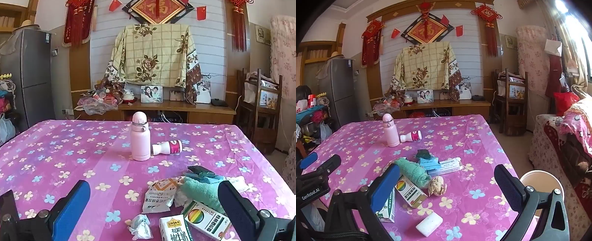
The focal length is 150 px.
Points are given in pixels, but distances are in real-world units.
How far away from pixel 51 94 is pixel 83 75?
0.521m

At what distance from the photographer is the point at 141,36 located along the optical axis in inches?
60.53

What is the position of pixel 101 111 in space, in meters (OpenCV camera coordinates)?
(-0.494, -0.096, 1.570)

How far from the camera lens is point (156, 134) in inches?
29.43

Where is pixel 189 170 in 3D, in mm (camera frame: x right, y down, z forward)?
(134, 158, 453)

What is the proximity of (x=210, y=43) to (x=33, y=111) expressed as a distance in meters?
2.244

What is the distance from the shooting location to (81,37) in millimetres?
1645

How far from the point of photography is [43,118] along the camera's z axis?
158.7 cm

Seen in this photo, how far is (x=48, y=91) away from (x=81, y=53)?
2.152 ft

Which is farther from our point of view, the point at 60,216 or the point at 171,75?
the point at 171,75

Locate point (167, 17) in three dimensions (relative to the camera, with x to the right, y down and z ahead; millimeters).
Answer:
(221, -1277, 1537)

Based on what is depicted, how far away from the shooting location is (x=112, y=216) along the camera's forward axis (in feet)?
0.929

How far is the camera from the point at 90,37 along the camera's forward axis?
1.692 m

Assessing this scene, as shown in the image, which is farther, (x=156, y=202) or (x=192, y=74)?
(x=192, y=74)

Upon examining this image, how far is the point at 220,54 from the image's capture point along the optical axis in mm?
1594

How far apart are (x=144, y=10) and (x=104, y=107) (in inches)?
52.41

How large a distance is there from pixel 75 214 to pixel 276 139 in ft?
6.159

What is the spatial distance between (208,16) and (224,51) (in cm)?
50.3

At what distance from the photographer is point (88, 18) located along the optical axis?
5.181 feet

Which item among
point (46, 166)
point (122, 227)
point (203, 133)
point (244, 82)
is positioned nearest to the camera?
point (122, 227)

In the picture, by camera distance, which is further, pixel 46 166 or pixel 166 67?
pixel 166 67

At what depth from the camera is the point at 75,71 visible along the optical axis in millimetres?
1839

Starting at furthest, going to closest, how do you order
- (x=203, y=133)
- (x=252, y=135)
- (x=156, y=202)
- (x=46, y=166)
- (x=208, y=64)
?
1. (x=208, y=64)
2. (x=252, y=135)
3. (x=203, y=133)
4. (x=46, y=166)
5. (x=156, y=202)
